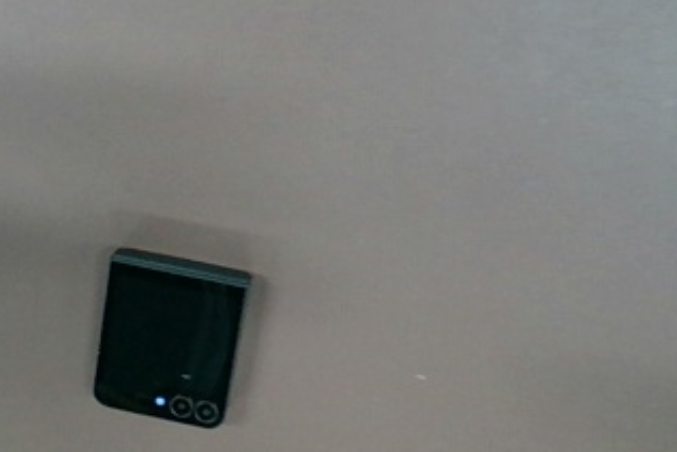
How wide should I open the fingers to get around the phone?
70mm
